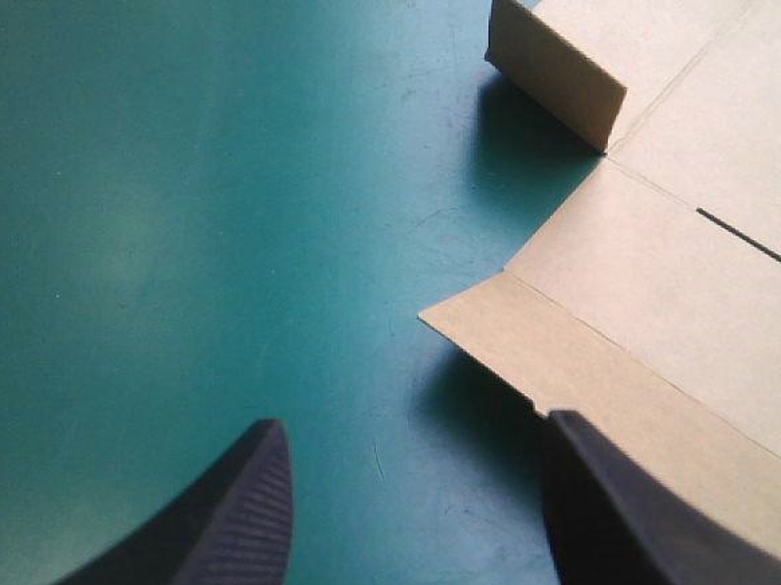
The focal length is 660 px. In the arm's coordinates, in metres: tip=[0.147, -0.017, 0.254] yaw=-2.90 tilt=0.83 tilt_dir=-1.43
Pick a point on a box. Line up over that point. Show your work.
Box: pixel (698, 295)
Spot straight below the gripper: (376, 558)
Error right in the image ≈ 0.171 m
Error up in the image ≈ 0.125 m
Image right, in the arm's axes = (cos(yaw), sin(yaw)) = (cos(-2.90), sin(-2.90)) = (-0.971, -0.239)
Image up, in the arm's axes = (-sin(yaw), cos(yaw)) = (0.239, -0.971)
Move = error right × image right + error up × image up = 0.171 × (-0.971, -0.239) + 0.125 × (0.239, -0.971) = (-0.136, -0.162) m
New position = tip + move = (0.147, -0.017) + (-0.136, -0.162) = (0.011, -0.179) m
Distance to move = √((-0.136)² + (-0.162)²) = 0.212 m
Lined up before the move (within 0.02 m)? 0.212 ≥ 0.02, so no
